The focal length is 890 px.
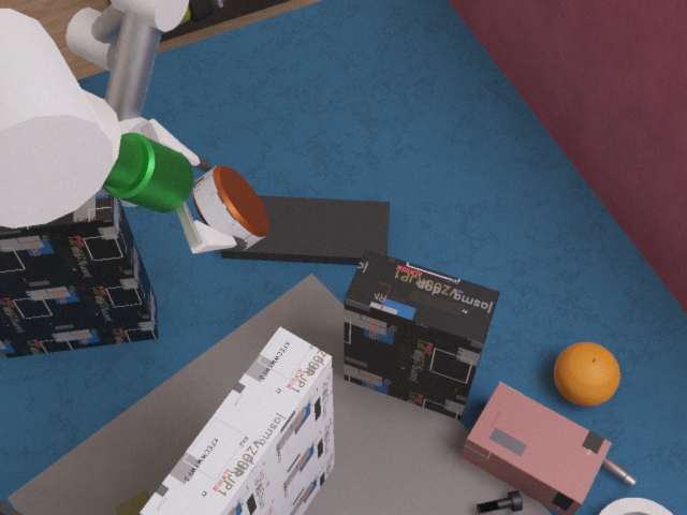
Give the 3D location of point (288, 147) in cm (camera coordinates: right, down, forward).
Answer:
(-8.1, -16.2, 131.2)

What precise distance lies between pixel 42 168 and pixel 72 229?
0.32 m

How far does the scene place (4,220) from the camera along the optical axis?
2.049ft

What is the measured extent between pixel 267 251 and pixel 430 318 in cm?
33.6

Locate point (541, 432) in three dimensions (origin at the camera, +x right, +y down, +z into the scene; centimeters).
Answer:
(22.5, 19.9, 101.1)

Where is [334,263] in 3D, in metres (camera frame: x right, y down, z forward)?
(-0.012, 0.008, 1.202)

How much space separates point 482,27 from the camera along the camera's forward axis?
139.7 centimetres

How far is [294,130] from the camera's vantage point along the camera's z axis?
132.9 cm

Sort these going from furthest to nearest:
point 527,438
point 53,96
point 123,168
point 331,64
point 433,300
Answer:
point 331,64 → point 527,438 → point 433,300 → point 123,168 → point 53,96

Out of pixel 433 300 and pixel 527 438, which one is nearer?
pixel 433 300

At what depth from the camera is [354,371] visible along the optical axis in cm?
108.1

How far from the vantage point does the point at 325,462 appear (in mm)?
1002

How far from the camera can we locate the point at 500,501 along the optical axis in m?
1.02

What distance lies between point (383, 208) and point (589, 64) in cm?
33.0

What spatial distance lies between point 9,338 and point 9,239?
21.7 centimetres

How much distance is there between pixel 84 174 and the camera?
63.1 cm

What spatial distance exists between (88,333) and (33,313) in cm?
8.0

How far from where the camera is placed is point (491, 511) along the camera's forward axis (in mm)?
1018

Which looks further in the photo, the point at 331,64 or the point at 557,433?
the point at 331,64

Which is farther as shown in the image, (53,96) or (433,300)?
(433,300)

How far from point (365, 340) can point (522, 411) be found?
0.20 m

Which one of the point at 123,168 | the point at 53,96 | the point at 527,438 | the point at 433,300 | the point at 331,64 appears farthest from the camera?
the point at 331,64

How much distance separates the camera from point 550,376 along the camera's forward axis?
44.02 inches
